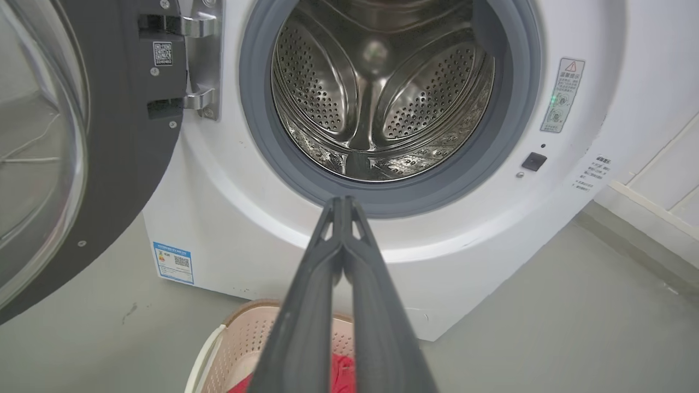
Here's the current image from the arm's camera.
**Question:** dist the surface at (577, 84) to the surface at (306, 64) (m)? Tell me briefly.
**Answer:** Somewhere around 0.554 m.

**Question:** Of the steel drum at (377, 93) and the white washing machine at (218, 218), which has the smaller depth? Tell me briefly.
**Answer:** The closer one is the white washing machine.

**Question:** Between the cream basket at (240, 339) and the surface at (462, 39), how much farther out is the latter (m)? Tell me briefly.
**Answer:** The surface at (462, 39) is farther by 0.167 m.

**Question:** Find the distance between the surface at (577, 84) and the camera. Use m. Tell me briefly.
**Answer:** 0.281 m.

